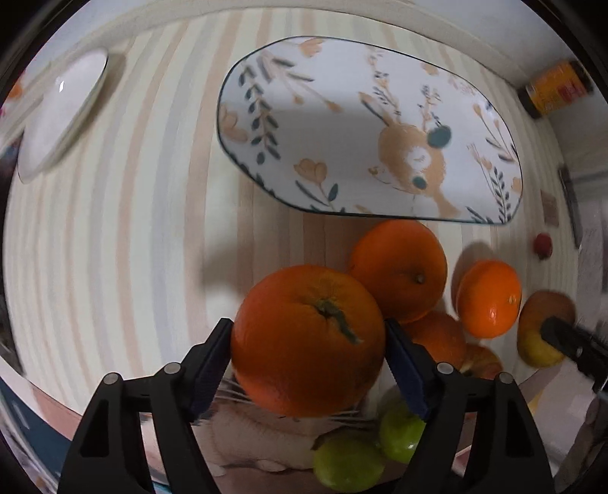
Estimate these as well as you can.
### Can you tell me which is farther away, the oval deer-pattern plate at (364, 125) or the large orange at (307, 342)?
It would be the oval deer-pattern plate.

### Check which of the surface at (335, 64) and the surface at (388, 250) is farther from the camera.
The surface at (335, 64) is the more distant one.

### what depth is the surface at (265, 374) at
Looks like 8.0 cm.

### how about the surface at (158, 90), is it farther than 6 cm from the camera
(Y/N)
Y

### How much distance separates the camera from the surface at (386, 268)?
About 11.4 cm.

### depth from camera for the surface at (323, 240)
That's 15.4 cm.

### Report the depth value at the surface at (116, 301).
That's 13.7 cm.

